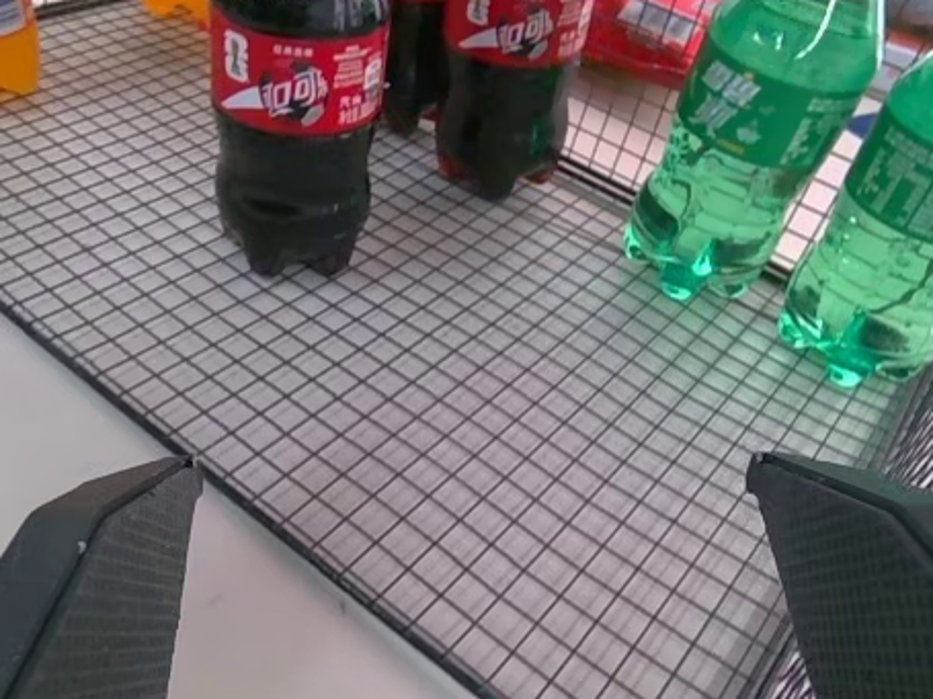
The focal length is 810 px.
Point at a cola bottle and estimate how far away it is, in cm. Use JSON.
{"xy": [298, 3], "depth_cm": 25.5}
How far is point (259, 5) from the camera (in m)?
0.26
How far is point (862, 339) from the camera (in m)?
0.31
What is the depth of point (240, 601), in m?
0.23
